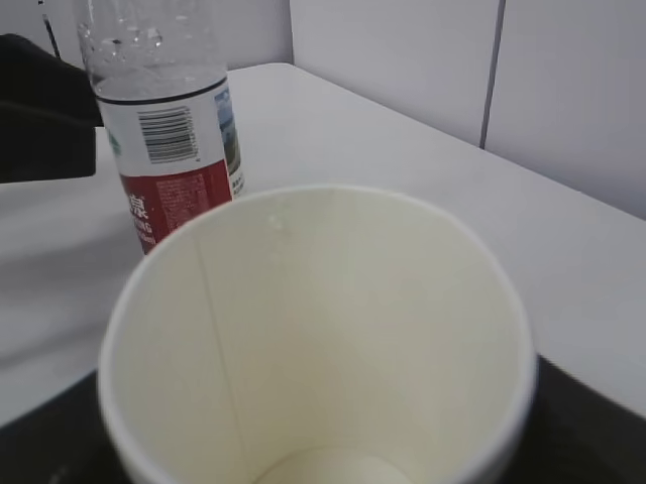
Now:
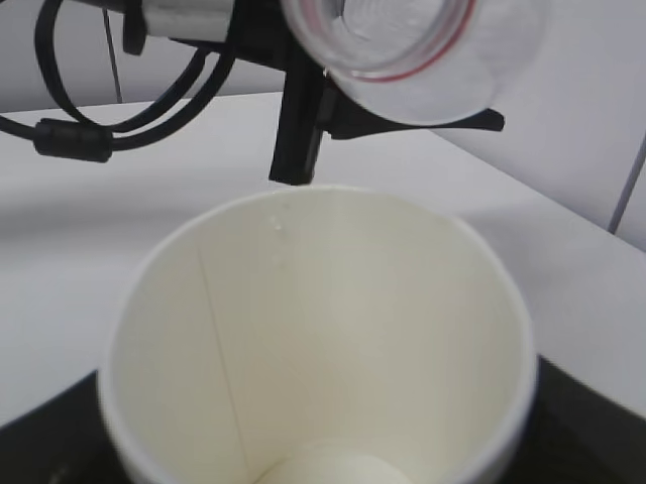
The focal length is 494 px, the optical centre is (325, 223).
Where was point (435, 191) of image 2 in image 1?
[341, 138]
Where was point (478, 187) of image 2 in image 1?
[377, 130]
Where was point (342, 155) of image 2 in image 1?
[267, 120]
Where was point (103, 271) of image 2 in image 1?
[63, 226]
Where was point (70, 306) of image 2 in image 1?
[39, 251]
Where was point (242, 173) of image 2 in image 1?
hidden
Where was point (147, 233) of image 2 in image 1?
[99, 196]
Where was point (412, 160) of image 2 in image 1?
[326, 117]
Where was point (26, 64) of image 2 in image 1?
out of view
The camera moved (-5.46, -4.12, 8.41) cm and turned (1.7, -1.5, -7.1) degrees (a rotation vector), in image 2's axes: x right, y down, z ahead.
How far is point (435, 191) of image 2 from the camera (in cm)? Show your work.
Match in image 1: (341, 138)
Lens distortion: small
Without the rotation = (341, 138) rotated by (-1.7, 1.5, 7.1) degrees = (363, 156)
Shift in x = 363 - 435 = -72 px
Pixels from centre = 363 - 325 = 38 px
Depth = (focal length * move right - pixels from centre * move ahead) / shift = (494 * (-5.46) - 38 * 8.41) / (-72) = (-2697.24 - 319.58) / (-72) = -3016.82 / (-72) = 41.9 cm
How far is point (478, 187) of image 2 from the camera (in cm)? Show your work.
Match in image 1: (377, 130)
Lens distortion: small
Without the rotation = (377, 130) rotated by (-1.7, 1.5, 7.1) degrees = (400, 153)
Shift in x = 400 - 478 = -78 px
Pixels from centre = 400 - 325 = 75 px
Depth = (focal length * move right - pixels from centre * move ahead) / shift = (494 * (-5.46) - 75 * 8.41) / (-78) = (-2697.24 - 630.75) / (-78) = -3327.99 / (-78) = 42.7 cm
